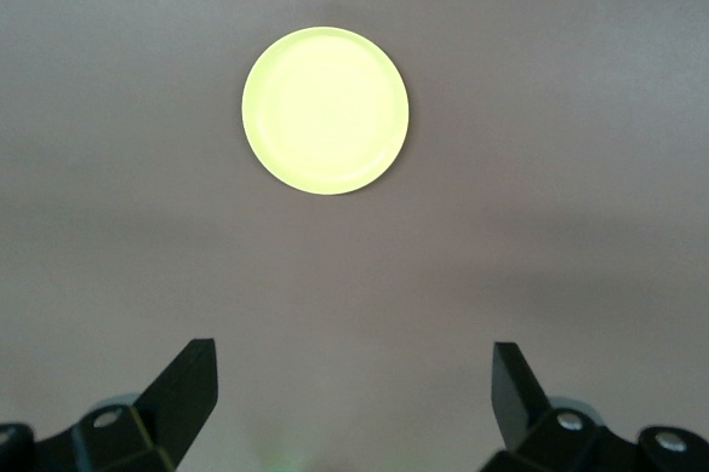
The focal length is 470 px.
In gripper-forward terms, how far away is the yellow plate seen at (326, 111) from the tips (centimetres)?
roughly 38.6 cm
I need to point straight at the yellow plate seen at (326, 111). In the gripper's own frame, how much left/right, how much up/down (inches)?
left by 2.3 in, up by 3.8 in
